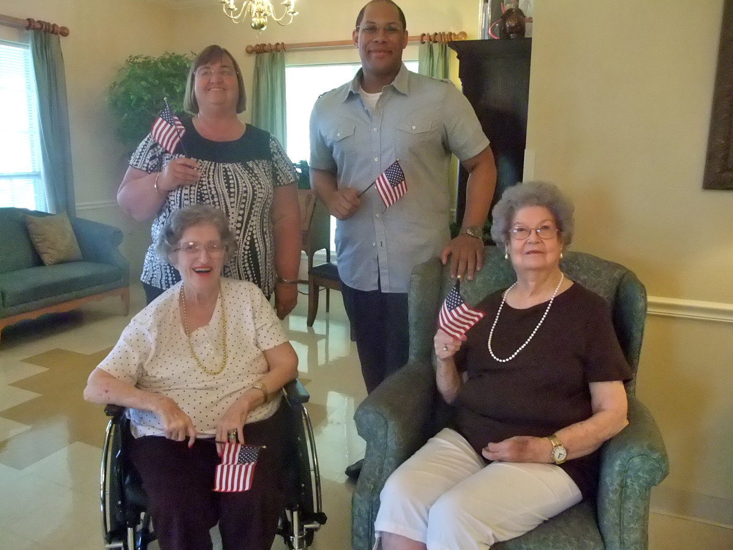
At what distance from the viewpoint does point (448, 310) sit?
4.97 ft

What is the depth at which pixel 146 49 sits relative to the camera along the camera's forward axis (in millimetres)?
5809

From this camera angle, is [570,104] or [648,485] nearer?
[648,485]

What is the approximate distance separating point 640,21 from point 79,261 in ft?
13.8

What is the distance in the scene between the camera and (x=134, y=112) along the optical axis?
198 inches

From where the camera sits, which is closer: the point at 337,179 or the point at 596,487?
the point at 596,487

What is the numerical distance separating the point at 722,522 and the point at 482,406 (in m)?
1.14

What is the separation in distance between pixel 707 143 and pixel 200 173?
158 cm

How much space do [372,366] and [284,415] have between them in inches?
18.0

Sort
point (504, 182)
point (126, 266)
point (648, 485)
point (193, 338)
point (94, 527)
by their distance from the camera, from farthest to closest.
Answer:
point (126, 266) > point (504, 182) > point (94, 527) > point (193, 338) > point (648, 485)

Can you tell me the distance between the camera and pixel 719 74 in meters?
1.78

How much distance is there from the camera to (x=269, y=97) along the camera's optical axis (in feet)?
18.5

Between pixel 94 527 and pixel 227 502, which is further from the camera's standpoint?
pixel 94 527

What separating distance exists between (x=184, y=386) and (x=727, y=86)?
182 cm

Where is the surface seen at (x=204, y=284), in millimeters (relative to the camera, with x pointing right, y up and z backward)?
(-469, -27, -1710)

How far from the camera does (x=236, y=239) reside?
184cm

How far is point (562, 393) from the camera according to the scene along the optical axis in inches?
59.8

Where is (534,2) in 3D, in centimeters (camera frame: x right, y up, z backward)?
(56, 91, -197)

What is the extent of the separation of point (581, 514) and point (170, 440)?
107 centimetres

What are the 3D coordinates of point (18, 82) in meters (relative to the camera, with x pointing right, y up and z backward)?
(-2.78, 1.54, -4.73)

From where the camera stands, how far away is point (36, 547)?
1979 millimetres

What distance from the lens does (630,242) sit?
1.99 m

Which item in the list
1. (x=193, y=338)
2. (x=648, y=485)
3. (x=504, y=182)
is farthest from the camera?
(x=504, y=182)
